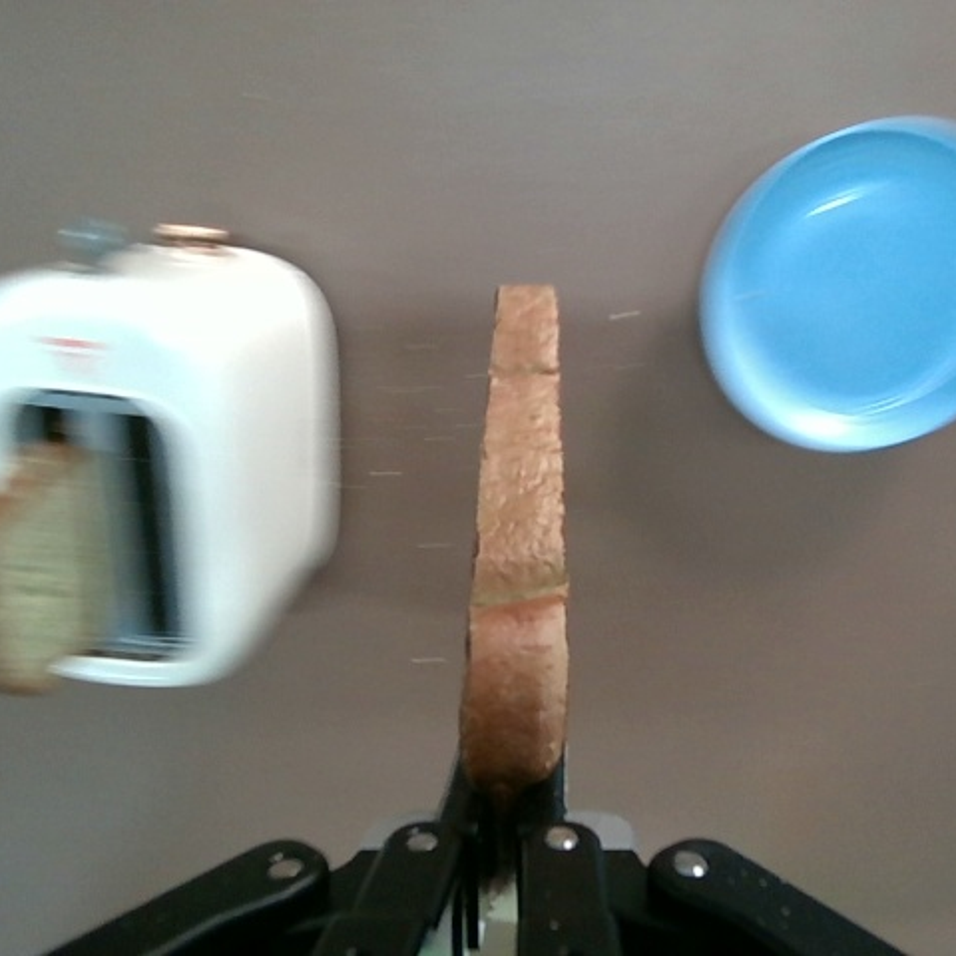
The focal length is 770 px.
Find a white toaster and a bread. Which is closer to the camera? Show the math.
White toaster: at (178, 357), depth ~ 35.0 cm
Bread: at (518, 652), depth ~ 12.1 cm
Comparison: 12.1 < 35.0
Closer to the camera: bread
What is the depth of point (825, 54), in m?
0.446
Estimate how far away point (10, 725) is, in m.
0.631
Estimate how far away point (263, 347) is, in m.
0.409
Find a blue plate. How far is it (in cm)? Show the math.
Position in the image: (877, 279)
Edge pixels: (808, 146), (946, 423)
Size in pixels = sqrt((946 - 808)**2 + (423 - 146)**2) = 309 px
Physical size ~ 19.8 cm
Depth = focal length * physical size / size in pixels = 770 * 19.8 / 309 = 49.3 cm
